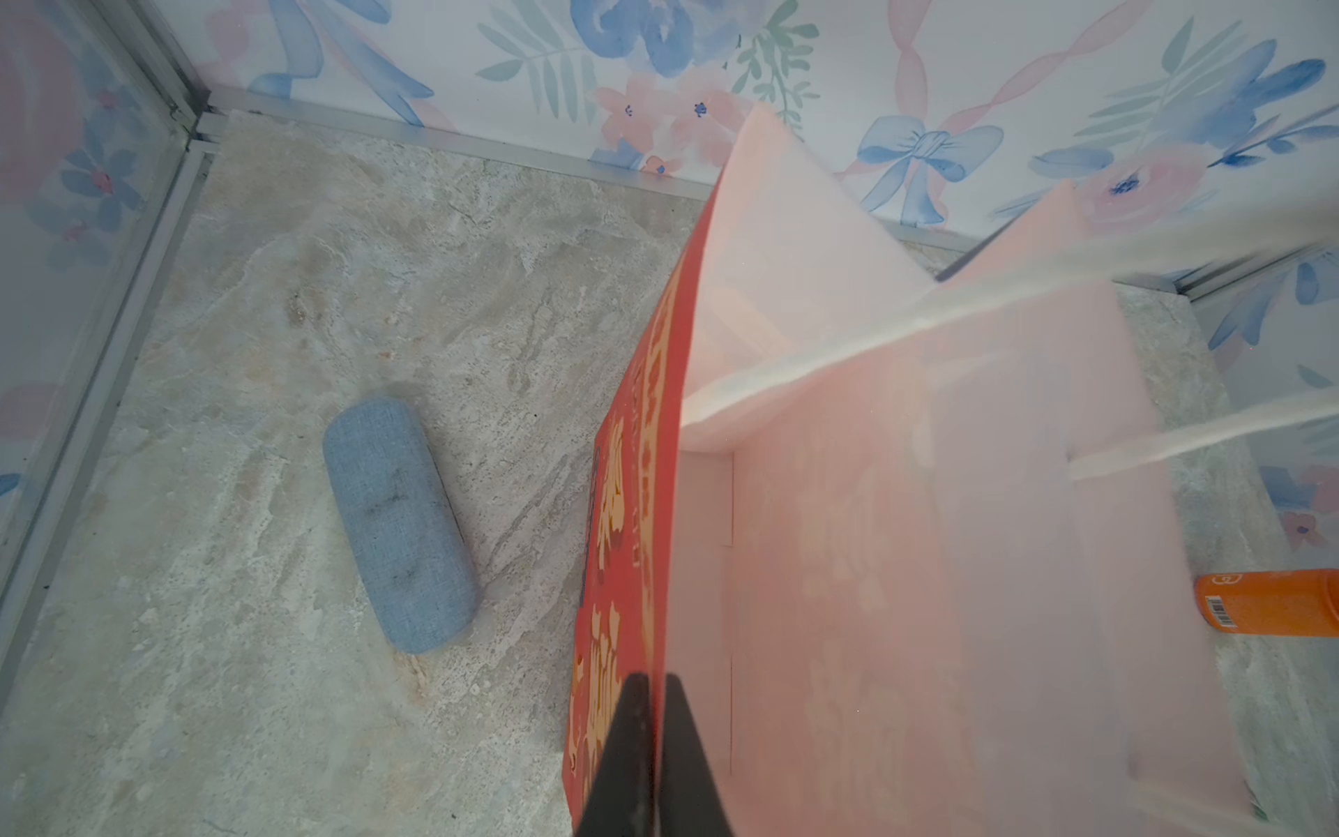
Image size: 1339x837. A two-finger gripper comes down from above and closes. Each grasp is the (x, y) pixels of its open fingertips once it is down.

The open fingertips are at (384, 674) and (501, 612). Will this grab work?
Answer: No

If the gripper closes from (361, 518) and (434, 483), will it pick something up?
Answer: No

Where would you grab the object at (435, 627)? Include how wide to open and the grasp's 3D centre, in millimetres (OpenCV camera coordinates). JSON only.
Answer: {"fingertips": [[340, 552], [467, 496]], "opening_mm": 82, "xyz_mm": [-172, 60, 320]}

